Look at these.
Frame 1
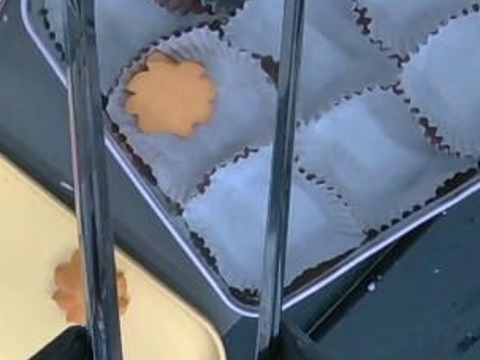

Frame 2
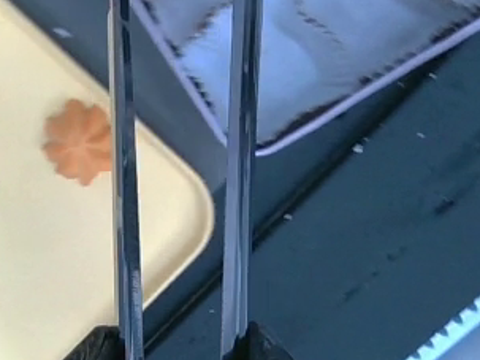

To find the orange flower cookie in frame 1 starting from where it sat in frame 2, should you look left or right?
Right.
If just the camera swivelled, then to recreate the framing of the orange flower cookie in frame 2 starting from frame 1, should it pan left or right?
Right.
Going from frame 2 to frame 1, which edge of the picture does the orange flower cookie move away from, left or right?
Left.
